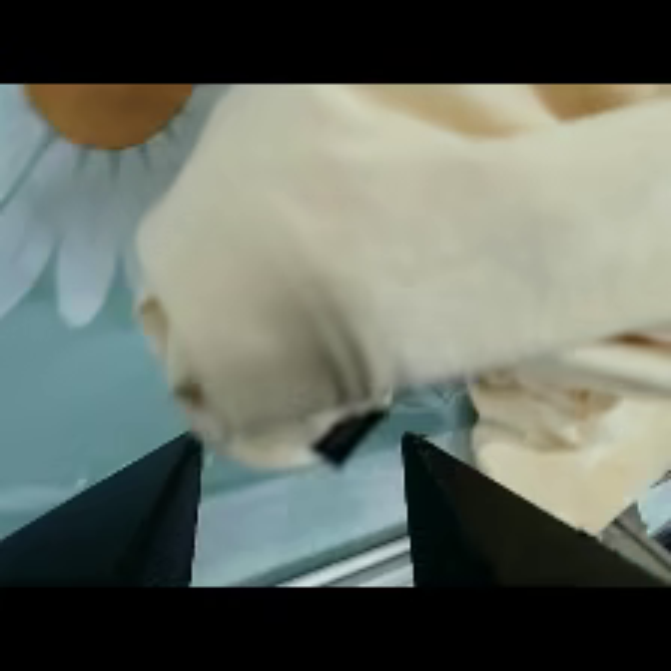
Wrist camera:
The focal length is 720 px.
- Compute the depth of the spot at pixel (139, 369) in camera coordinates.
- Somewhere near 21.2 cm.
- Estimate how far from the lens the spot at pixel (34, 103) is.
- The camera is 15.7 cm from the spot at pixel (34, 103).
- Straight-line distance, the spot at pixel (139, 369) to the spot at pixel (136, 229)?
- Best guess: 4.6 cm.
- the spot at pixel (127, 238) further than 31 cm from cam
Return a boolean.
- False
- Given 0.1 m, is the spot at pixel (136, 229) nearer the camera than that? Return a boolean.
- False
